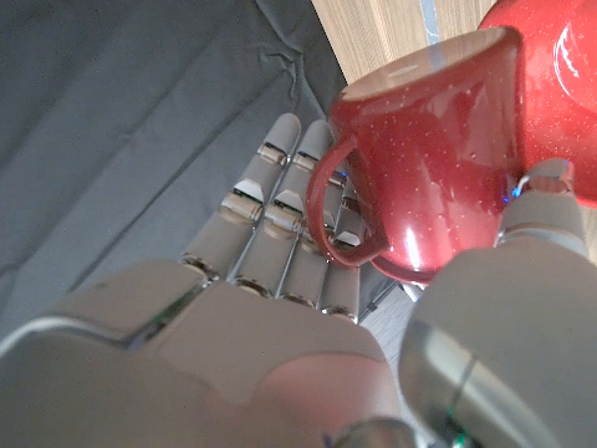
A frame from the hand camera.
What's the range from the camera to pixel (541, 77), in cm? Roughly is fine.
21
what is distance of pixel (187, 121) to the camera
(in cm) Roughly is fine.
50
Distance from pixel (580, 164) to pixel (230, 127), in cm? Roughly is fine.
50
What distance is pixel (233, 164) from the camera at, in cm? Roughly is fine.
57
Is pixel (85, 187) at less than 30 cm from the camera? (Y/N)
N
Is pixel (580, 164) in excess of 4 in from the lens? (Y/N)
Y
